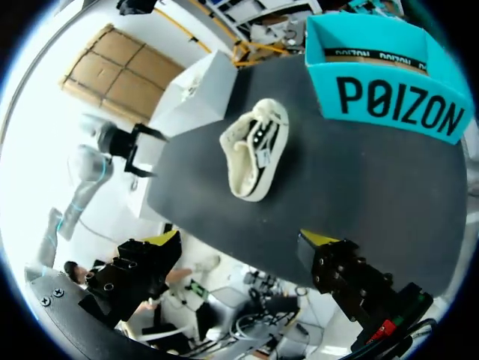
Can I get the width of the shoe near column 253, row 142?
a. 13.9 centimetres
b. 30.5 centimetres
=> a
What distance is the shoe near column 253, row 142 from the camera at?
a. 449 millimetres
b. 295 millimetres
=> b
